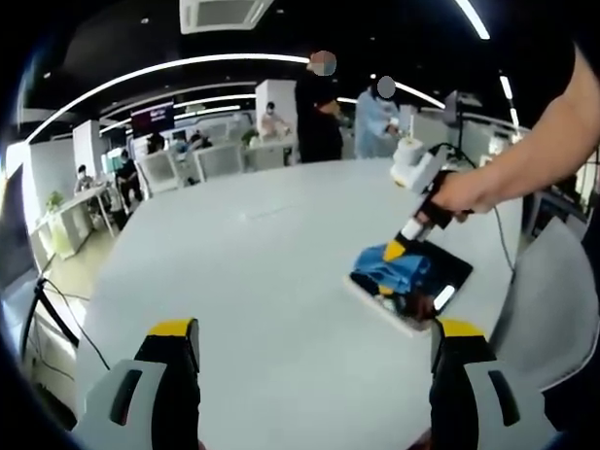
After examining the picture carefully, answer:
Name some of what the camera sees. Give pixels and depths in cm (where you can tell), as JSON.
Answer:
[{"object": "dark mirror", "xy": [443, 284]}, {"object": "wide white worktop", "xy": [279, 284], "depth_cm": 33.5}, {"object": "blue cloth", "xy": [394, 268], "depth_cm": 30.3}]

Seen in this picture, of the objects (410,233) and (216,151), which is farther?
(216,151)

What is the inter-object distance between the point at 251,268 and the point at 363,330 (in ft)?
0.76

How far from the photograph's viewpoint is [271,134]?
12.409 feet

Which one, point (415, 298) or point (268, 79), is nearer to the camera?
point (415, 298)

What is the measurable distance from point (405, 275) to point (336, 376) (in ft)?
0.61

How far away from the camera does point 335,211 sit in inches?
23.41

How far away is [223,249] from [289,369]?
0.31m

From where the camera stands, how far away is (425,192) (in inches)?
10.03

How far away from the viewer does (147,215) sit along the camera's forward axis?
2.251 ft

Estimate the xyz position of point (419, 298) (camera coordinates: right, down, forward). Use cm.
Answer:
(18.6, 11.5, 26.8)

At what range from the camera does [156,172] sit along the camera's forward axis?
162.3 cm

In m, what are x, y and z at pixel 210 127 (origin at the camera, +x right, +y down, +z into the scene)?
(-2.711, -2.922, 5.298)

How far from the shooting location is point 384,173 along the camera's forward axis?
1045 mm

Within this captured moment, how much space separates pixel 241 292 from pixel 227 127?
6.32 meters

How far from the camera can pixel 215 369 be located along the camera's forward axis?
19.1cm

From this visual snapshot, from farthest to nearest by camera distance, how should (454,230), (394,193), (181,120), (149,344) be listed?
(181,120) > (394,193) > (454,230) > (149,344)

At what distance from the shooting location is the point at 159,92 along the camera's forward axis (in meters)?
3.54
